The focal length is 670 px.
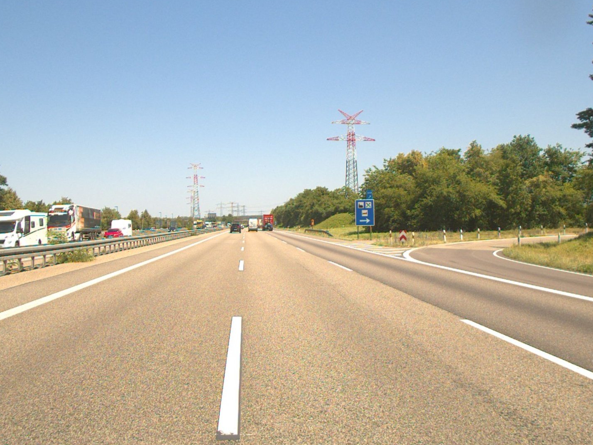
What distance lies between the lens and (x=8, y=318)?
34.3 feet

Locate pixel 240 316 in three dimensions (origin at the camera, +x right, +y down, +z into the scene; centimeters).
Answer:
(-95, 151, 1133)

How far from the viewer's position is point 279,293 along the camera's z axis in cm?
1478

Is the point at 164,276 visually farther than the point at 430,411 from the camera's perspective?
Yes

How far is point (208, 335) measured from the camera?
911 cm

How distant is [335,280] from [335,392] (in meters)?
12.4

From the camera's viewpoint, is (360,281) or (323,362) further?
(360,281)

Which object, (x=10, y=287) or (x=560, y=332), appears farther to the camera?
(x=10, y=287)

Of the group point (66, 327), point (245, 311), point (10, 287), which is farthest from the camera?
point (10, 287)

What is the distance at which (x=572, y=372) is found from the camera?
7.22 meters

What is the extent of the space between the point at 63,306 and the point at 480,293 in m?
9.02

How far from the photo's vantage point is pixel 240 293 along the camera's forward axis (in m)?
14.6

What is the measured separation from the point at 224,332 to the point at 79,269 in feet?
45.7

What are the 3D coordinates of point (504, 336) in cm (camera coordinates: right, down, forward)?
(289, 151, 944)

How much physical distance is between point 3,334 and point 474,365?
239 inches

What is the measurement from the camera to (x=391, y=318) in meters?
11.1

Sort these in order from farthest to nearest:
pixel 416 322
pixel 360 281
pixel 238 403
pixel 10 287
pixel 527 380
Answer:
pixel 360 281 > pixel 10 287 > pixel 416 322 > pixel 527 380 > pixel 238 403

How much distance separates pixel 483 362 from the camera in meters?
7.73

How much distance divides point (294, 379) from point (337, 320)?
4.14m

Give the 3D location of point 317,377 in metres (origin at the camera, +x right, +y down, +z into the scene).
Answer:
(0.22, 1.49, 6.80)

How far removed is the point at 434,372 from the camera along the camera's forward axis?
702 cm

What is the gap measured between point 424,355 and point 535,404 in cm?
223

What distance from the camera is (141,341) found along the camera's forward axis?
863 centimetres
